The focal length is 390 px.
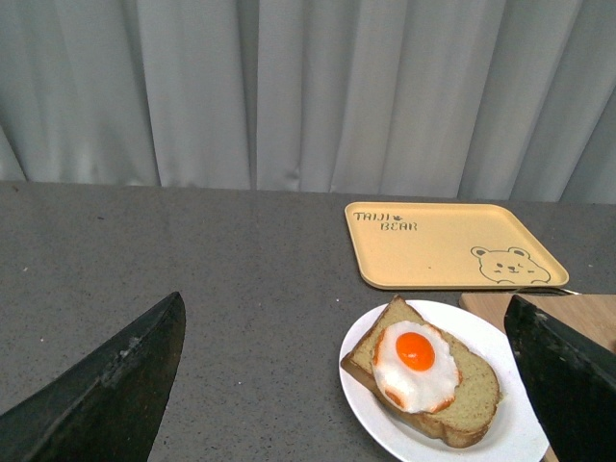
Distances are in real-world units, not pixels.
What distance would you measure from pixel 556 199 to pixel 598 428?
0.84 m

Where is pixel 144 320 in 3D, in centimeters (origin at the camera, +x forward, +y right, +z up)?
(8.3, -3.5, -1.8)

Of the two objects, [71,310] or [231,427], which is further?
[71,310]

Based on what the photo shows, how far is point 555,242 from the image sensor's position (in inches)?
25.86

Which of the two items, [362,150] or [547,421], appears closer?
[547,421]

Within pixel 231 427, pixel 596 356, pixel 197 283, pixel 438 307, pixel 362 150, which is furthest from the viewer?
pixel 362 150

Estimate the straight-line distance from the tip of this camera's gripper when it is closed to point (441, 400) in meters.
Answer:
0.28

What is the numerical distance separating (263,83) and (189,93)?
12.8 cm

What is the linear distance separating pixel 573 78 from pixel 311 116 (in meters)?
0.46

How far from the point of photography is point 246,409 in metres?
0.37

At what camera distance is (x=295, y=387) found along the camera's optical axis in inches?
15.39

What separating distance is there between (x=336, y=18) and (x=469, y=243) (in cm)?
41.3

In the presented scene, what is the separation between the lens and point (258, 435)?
34.7cm

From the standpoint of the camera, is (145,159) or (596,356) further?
(145,159)

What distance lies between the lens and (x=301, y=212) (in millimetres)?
689

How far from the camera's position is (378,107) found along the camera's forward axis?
64.9 centimetres

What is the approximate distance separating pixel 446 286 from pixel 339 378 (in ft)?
0.71

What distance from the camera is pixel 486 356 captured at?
0.41 meters

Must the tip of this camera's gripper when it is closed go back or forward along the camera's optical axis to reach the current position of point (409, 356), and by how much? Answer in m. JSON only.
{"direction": "forward", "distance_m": 0.249}

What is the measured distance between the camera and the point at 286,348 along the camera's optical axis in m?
0.43

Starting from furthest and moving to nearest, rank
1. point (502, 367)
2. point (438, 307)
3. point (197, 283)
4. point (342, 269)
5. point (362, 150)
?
point (362, 150)
point (342, 269)
point (197, 283)
point (438, 307)
point (502, 367)

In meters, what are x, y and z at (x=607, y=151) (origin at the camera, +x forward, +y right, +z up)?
(0.725, 0.572, 0.162)

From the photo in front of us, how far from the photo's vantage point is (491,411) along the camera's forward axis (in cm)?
34.2

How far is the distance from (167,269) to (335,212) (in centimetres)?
30.7

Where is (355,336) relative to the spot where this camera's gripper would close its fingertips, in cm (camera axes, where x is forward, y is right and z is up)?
(31.3, 4.3, -8.6)

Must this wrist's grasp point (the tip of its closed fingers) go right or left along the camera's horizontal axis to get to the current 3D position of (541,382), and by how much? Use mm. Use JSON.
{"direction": "right", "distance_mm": 43}

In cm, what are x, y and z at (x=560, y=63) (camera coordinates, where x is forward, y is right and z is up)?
(64.7, 43.1, 29.5)
